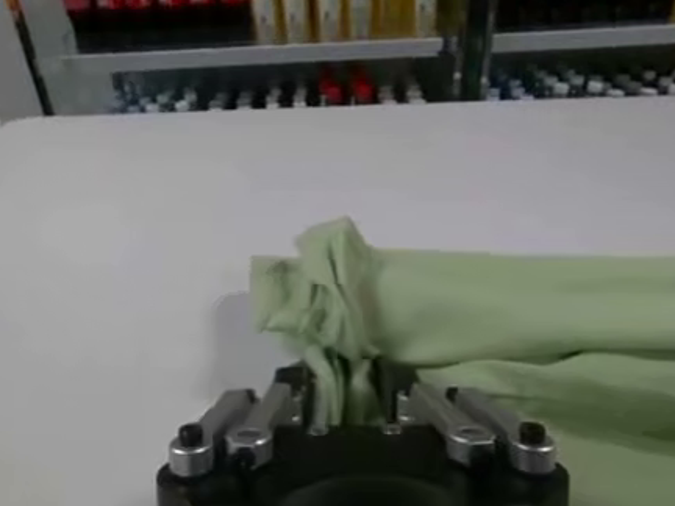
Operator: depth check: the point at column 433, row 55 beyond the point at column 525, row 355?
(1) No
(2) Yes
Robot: 2
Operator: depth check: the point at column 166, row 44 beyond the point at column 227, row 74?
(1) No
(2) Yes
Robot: 1
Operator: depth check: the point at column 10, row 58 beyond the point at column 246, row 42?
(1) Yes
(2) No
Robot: 1
